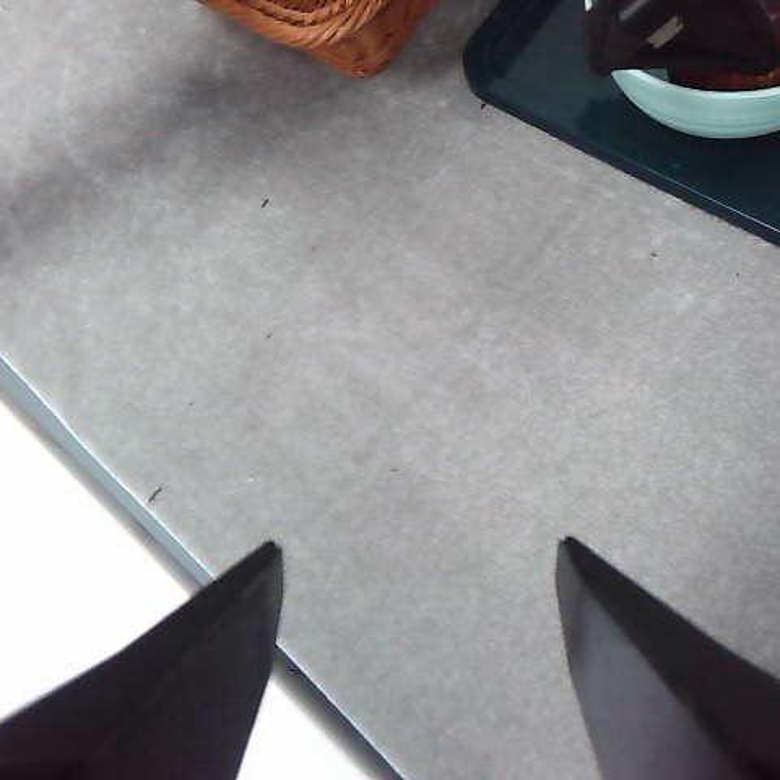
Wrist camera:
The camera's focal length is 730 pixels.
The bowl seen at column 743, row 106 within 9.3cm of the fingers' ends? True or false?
false
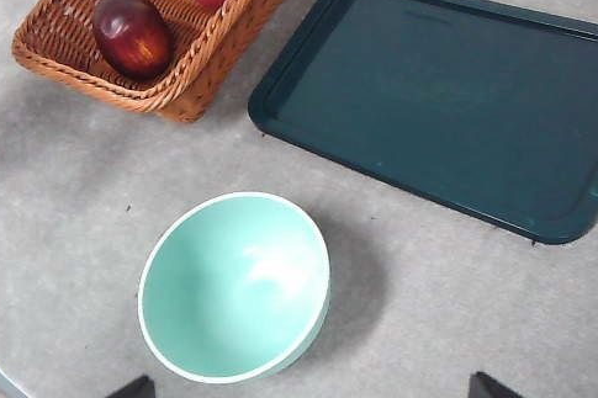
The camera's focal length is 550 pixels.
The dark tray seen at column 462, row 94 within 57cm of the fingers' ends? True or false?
true
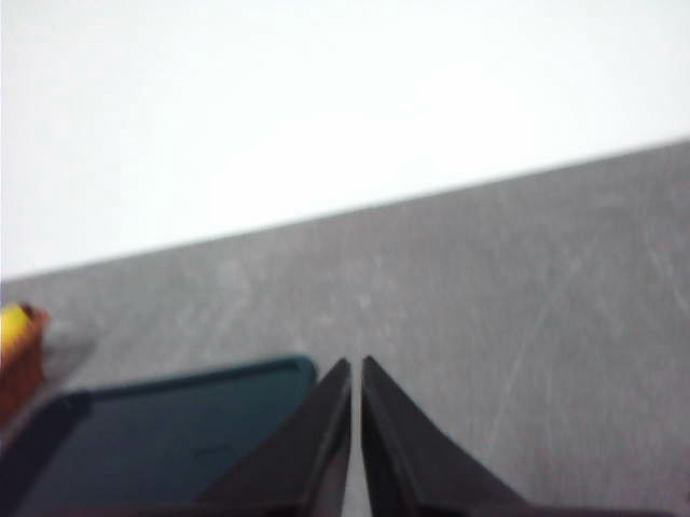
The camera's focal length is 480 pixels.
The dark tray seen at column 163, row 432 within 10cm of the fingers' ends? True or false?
false
